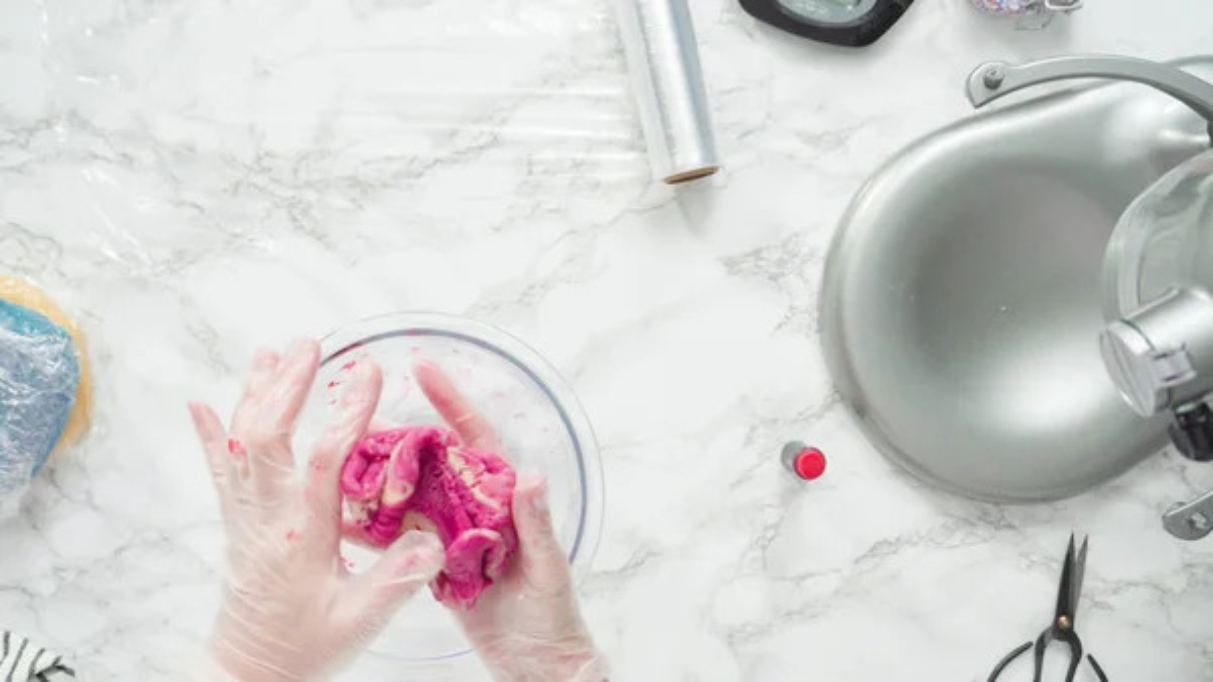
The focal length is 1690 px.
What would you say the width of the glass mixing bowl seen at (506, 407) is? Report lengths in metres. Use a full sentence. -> For the glass mixing bowl seen at (506, 407), the width is 0.22 m.
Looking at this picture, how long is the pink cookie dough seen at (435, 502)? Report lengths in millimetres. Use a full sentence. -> The longest measurement of the pink cookie dough seen at (435, 502) is around 110 mm.
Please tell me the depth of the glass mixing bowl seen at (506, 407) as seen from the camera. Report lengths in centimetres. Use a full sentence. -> The z-distance from the camera to the glass mixing bowl seen at (506, 407) is 106 cm.
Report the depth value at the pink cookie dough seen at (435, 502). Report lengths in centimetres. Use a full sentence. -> Looking through the camera, the pink cookie dough seen at (435, 502) is about 97 cm away.
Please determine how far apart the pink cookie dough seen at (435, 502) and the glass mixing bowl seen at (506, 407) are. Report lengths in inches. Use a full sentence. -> The segment joining the pink cookie dough seen at (435, 502) and the glass mixing bowl seen at (506, 407) has a length of 4 in.
